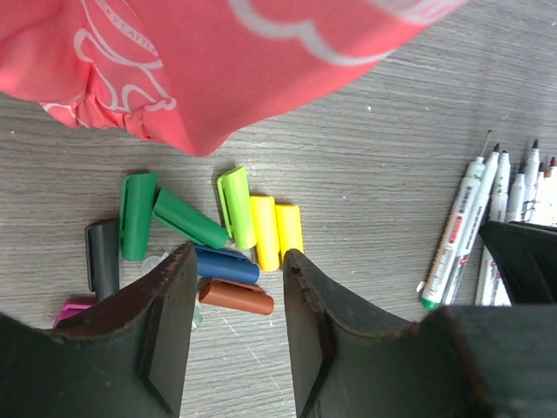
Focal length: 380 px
For pixel (166, 326) and pixel (260, 185), whose distance to the camera is larger?
[A] pixel (166, 326)
[B] pixel (260, 185)
[B] pixel (260, 185)
If I'm looking through this camera, how far away is pixel (158, 280)?
[A] 10 centimetres
[B] 5 centimetres
[A] 10 centimetres
How much distance separates the camera from pixel (187, 263)?
[A] 24 centimetres
[B] 12 centimetres
[B] 12 centimetres
What's the spatial distance between pixel (158, 280) and pixel (49, 216)?
[A] 9 centimetres
[B] 5 centimetres
[C] 3 centimetres
[A] 9 centimetres
If you measured from the camera, would pixel (72, 159) or pixel (526, 28) be closer?
[A] pixel (526, 28)
[B] pixel (72, 159)
[B] pixel (72, 159)
Let me know the depth of pixel (49, 216).
[A] 7 centimetres
[B] 16 centimetres
[C] 73 centimetres
[D] 34 centimetres
[B] 16 centimetres
Based on this photo, what's the distance between pixel (260, 185) and pixel (526, 28)?
[A] 34 centimetres
[B] 22 centimetres
[B] 22 centimetres
